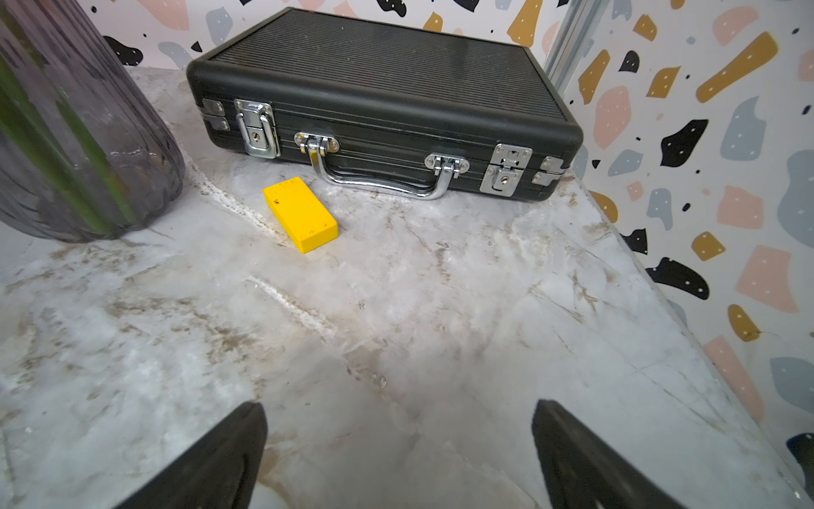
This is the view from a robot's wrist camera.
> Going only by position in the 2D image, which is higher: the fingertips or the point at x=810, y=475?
the fingertips
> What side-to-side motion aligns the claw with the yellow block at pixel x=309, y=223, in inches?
2.6 left
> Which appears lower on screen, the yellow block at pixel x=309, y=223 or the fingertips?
the fingertips
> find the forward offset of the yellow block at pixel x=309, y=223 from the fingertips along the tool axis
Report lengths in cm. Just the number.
12.4
